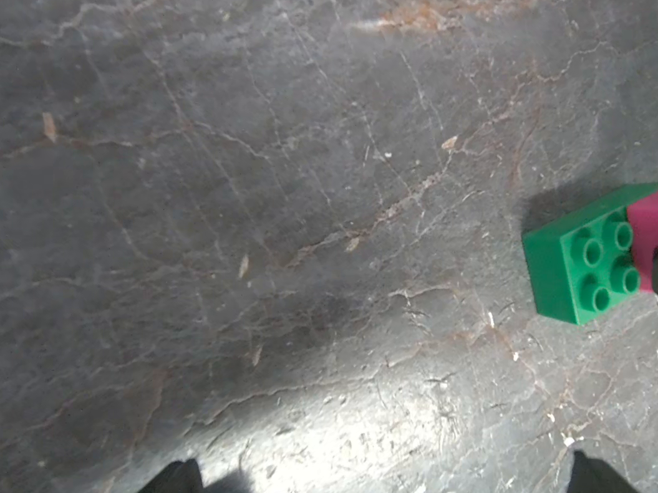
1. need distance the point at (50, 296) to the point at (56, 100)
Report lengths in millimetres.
43
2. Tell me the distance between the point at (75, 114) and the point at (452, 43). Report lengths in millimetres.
110
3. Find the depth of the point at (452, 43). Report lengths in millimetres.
137
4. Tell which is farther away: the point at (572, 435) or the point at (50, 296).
point at (572, 435)
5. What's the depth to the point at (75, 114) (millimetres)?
107
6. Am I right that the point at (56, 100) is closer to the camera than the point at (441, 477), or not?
yes
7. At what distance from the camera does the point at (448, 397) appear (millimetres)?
143
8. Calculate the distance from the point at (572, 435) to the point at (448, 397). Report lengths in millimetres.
67
